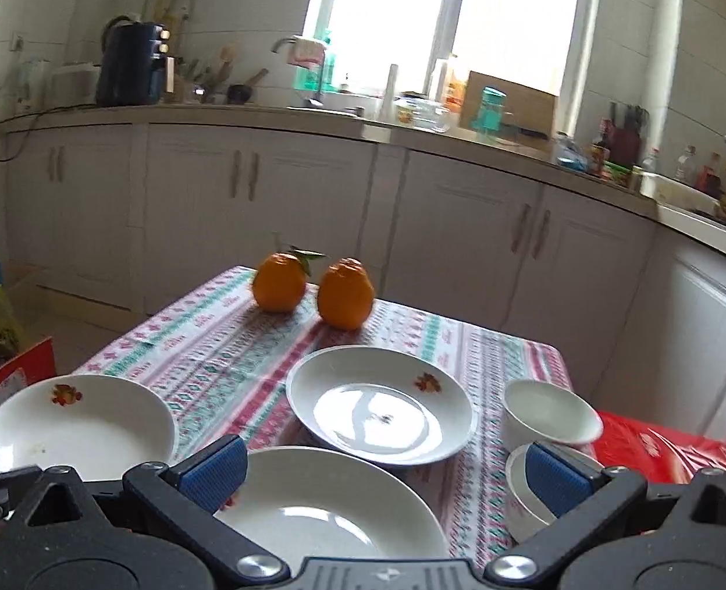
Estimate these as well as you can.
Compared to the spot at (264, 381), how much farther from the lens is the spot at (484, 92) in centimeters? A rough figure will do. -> 78
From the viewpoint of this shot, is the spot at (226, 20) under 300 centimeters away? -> yes
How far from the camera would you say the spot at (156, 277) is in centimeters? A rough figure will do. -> 131
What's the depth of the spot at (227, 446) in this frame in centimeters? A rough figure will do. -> 11
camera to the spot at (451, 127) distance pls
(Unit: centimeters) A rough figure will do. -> 130
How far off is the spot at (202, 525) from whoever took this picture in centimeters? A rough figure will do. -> 6
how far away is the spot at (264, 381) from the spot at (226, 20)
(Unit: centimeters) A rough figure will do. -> 156
